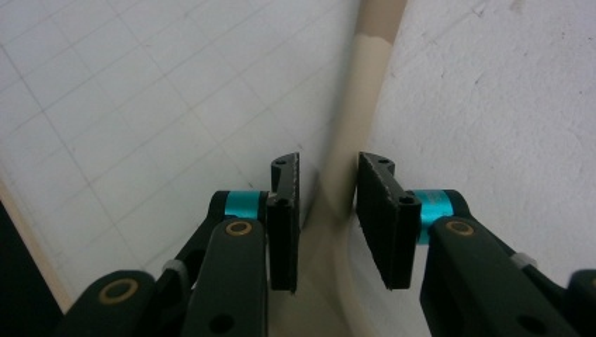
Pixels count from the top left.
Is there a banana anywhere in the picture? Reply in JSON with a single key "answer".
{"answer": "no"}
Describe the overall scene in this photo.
A black two-fingered gripper with teal bands reaches over a pale surface, part of which is marked with grid lines. Between its fingers is a long, smooth beige object that has a darker brown section toward the top of the picture and widens toward the bottom.
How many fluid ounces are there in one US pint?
There are 16 US fluid ounces in one US pint.
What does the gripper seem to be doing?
Grasping a long beige object
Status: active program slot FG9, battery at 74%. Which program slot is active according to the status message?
The active program slot is FG9.
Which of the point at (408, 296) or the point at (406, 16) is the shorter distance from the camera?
The point at (408, 296).
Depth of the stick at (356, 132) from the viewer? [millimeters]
115mm.
